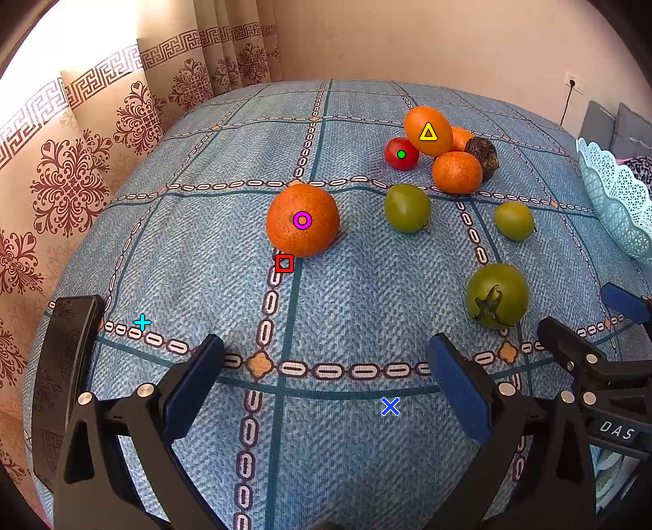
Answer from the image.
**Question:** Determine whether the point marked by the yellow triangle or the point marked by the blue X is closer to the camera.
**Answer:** Of the point marked by the yellow triangle and the point marked by the blue X, the one in front from the camera's view is the point marked by the blue X.

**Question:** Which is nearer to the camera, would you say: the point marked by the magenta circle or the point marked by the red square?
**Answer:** Of the point marked by the magenta circle and the point marked by the red square, nearest the camera position is the point marked by the magenta circle.

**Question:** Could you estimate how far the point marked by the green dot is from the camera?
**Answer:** The camera sees the point marked by the green dot at a depth of 0.182 m.

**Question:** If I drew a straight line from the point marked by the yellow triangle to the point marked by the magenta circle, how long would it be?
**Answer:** The distance from the point marked by the yellow triangle to the point marked by the magenta circle is 0.121 m.

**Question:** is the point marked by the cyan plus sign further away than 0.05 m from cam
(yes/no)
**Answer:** yes

